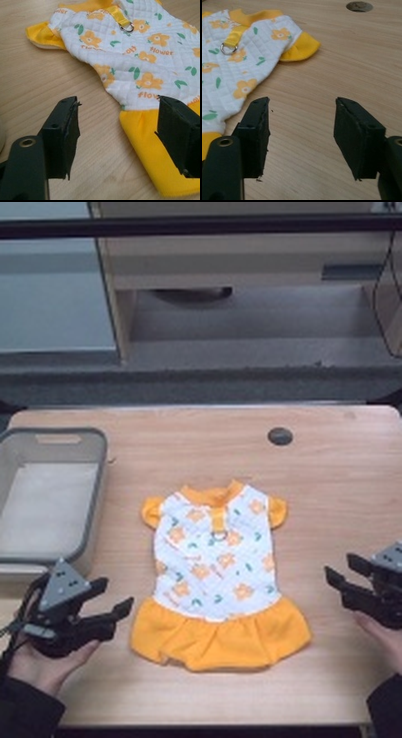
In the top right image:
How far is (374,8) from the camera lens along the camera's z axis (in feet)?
1.131

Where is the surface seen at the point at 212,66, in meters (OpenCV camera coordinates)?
(-0.114, -0.043, 0.222)

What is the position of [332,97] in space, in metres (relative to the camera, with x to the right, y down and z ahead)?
(0.033, -0.003, 0.203)

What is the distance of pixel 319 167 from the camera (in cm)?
15.2

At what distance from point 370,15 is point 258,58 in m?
0.224

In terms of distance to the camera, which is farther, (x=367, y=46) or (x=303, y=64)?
(x=367, y=46)

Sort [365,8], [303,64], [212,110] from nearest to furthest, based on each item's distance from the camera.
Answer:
[212,110]
[303,64]
[365,8]

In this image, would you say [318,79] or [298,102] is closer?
[298,102]

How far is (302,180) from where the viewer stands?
145 millimetres

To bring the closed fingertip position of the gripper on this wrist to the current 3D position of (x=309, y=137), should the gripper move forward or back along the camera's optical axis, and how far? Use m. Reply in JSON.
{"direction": "forward", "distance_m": 0.058}

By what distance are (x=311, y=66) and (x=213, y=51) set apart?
0.139 m

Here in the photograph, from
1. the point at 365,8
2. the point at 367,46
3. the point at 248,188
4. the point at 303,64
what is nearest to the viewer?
the point at 248,188

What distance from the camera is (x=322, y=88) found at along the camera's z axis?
0.694 feet

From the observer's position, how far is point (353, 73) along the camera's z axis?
22.8cm

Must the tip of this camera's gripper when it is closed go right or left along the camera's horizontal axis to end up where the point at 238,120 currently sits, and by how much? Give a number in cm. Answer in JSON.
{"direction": "left", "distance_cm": 6.5}

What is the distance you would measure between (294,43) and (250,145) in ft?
0.653

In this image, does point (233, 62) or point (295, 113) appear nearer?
point (295, 113)

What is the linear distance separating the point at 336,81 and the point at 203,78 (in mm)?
157

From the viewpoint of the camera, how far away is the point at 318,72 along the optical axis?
0.230 m

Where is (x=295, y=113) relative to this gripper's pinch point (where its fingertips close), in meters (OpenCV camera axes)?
(-0.006, 0.008, 0.076)

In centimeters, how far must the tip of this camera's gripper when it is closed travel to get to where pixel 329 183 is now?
7.0

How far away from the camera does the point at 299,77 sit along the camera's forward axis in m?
0.224

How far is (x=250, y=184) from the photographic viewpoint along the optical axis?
0.142 meters

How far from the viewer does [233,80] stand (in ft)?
0.667

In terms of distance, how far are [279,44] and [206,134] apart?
0.464 ft

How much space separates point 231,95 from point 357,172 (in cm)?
15.6

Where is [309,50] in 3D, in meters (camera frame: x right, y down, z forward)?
(0.010, -0.067, 0.245)
